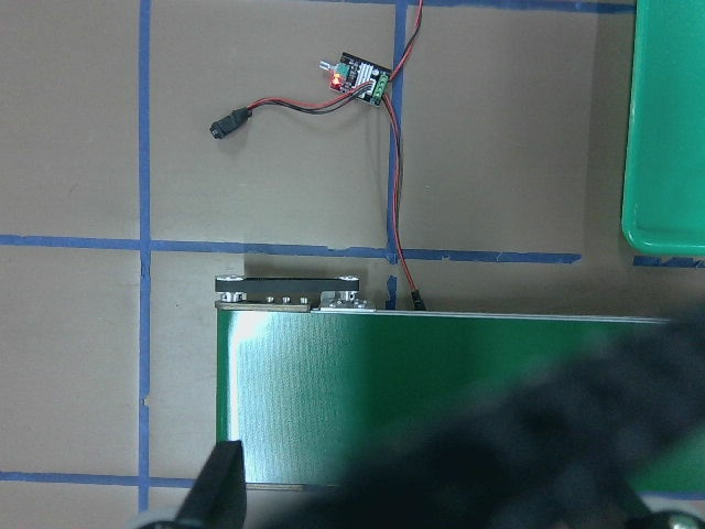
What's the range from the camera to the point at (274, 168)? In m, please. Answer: Approximately 0.491 meters.
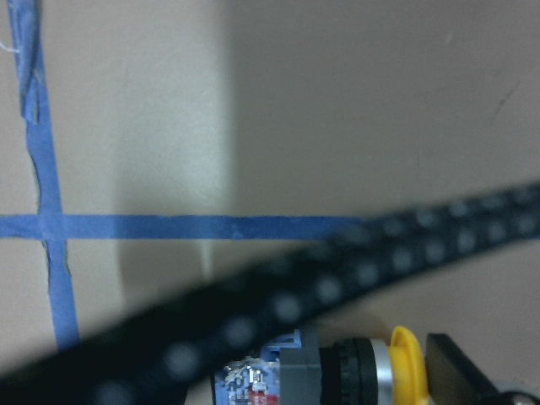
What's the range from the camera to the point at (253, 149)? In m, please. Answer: Approximately 0.150 meters.
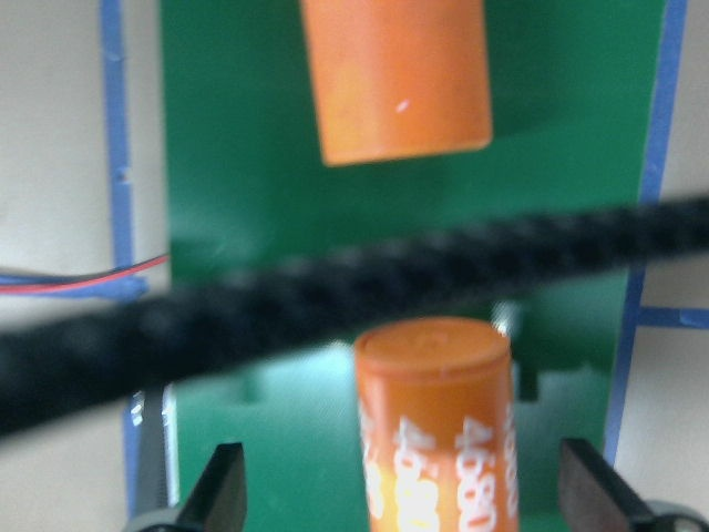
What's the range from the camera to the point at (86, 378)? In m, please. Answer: Approximately 0.145 meters.
